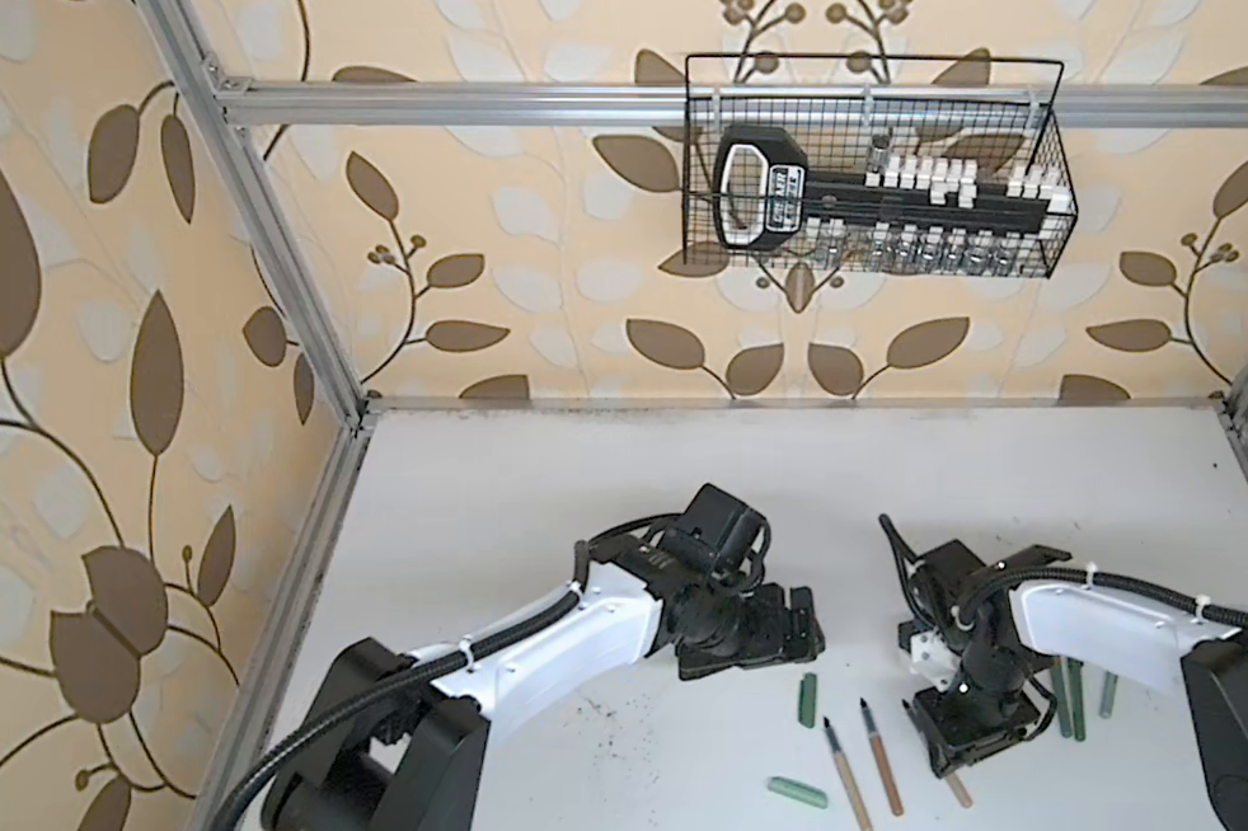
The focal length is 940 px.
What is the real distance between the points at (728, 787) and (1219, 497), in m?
0.70
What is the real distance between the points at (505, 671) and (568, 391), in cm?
79.3
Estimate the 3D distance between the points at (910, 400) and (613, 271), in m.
0.43
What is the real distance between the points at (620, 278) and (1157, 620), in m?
0.76
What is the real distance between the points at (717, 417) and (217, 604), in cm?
61.9
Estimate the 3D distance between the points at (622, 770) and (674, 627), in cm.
32.6
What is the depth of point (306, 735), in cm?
43.7
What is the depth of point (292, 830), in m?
0.49
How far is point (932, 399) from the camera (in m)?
1.26
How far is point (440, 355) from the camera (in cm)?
122.5
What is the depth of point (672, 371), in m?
1.25
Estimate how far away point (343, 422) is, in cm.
128.9
